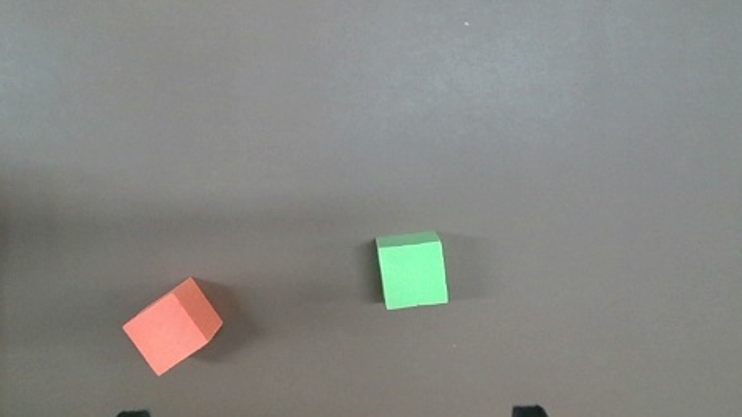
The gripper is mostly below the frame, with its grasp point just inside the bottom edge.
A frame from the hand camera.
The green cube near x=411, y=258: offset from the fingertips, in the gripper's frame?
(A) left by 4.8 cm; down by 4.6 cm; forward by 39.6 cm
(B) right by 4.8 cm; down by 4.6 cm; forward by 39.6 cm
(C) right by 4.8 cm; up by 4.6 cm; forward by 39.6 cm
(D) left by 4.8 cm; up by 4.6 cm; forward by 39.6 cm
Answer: (B)
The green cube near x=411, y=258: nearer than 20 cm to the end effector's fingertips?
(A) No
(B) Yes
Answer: (A)
